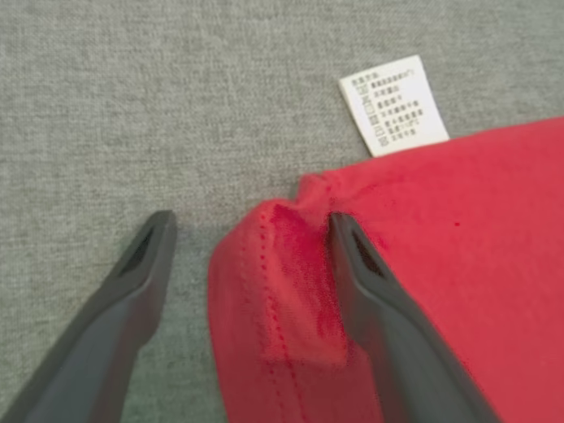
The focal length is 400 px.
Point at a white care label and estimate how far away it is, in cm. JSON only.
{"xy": [389, 99], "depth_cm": 11.3}
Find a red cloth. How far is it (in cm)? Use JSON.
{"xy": [562, 229], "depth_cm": 11.3}
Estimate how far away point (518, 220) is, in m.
0.111
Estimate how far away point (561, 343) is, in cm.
10.5
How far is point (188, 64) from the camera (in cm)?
10.6
